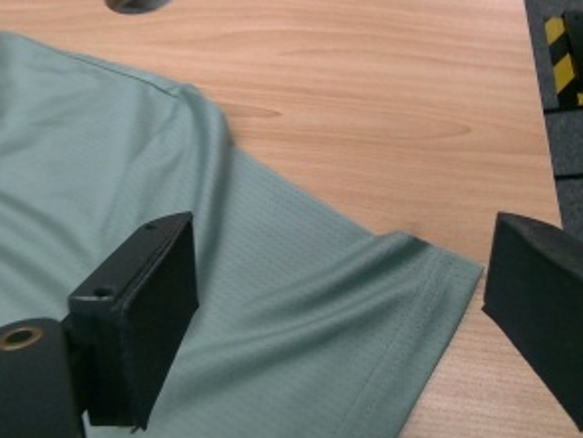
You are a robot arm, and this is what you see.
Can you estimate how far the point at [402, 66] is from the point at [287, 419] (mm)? Best guess: 190mm.
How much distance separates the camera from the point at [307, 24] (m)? Depth: 0.261m.
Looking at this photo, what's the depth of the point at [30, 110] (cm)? It's 23.7cm away.
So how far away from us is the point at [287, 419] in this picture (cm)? The camera is 15.6cm from the point at [287, 419].
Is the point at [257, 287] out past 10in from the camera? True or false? false
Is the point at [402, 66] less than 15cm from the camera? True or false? false
